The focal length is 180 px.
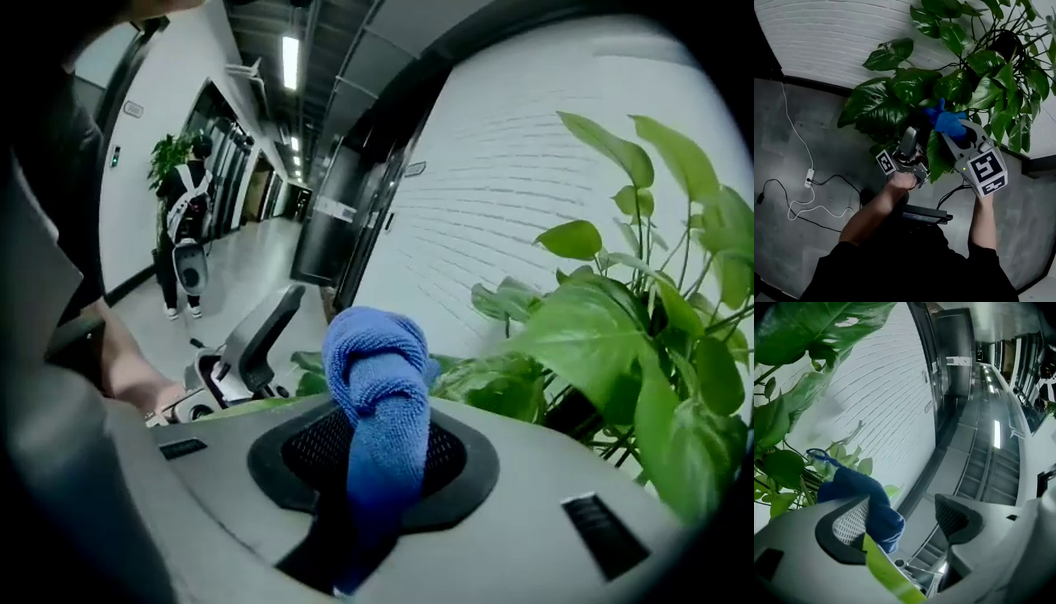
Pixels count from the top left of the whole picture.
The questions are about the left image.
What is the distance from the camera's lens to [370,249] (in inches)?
68.02

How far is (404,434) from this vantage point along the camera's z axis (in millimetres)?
61

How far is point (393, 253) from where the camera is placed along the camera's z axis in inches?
53.68

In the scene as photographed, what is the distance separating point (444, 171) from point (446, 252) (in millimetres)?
595

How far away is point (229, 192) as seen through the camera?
11.583 ft

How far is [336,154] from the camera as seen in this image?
8.619 feet

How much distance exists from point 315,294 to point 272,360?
1803 mm

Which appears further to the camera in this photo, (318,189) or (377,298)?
(318,189)

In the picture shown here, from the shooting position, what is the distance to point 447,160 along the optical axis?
37.61 inches

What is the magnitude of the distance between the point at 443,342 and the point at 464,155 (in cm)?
109.3

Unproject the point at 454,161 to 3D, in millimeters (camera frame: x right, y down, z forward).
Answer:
(486, -892, 905)

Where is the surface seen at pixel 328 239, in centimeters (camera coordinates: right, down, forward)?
(-94.7, -121.3, 333.0)

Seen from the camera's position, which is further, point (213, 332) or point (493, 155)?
point (213, 332)

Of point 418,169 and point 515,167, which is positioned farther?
point 418,169

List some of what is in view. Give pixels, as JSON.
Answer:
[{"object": "corridor", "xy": [254, 237]}, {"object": "cloth", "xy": [378, 390]}]

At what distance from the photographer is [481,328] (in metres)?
0.668

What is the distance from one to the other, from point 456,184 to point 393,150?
197.7 cm

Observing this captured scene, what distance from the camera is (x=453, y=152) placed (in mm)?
922
